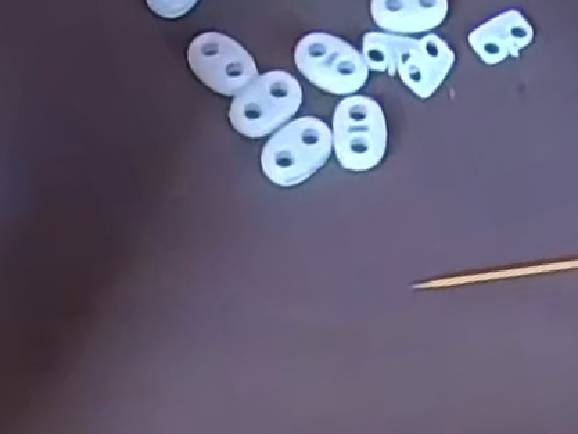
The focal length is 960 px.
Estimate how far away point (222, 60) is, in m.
0.277
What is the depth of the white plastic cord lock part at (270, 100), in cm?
27.5
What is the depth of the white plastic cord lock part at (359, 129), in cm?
27.5
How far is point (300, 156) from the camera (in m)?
0.271
